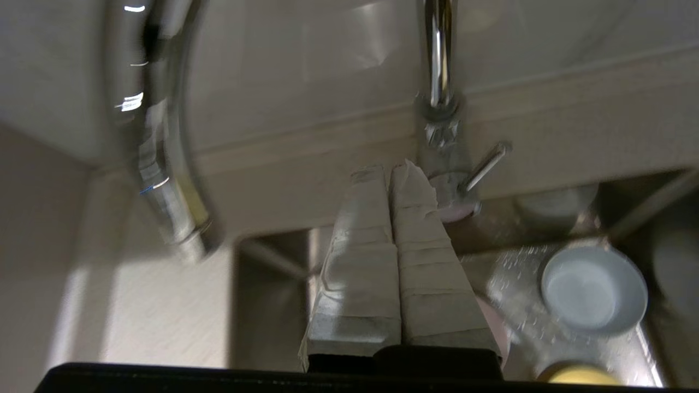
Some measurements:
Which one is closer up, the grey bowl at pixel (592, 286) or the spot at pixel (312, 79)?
spot at pixel (312, 79)
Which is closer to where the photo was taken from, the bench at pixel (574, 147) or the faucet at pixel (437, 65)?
faucet
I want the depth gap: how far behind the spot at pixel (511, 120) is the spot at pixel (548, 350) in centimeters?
9.7
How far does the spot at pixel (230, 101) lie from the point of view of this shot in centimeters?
35.7
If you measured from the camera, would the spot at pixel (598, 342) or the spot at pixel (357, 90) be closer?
spot at pixel (357, 90)
